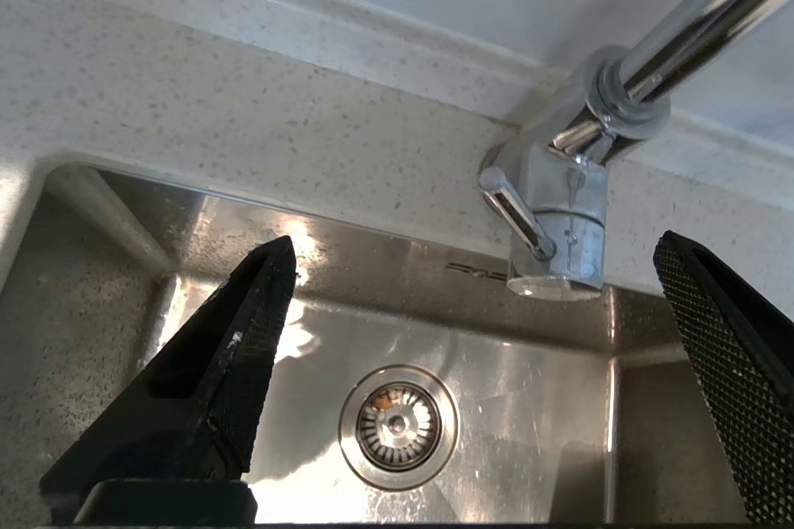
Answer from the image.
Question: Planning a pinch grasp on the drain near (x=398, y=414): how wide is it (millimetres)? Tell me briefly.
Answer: In reality, the drain near (x=398, y=414) is 116 mm wide.

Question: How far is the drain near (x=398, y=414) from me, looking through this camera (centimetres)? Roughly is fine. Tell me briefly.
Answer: The distance from the camera to the drain near (x=398, y=414) is 47 cm.

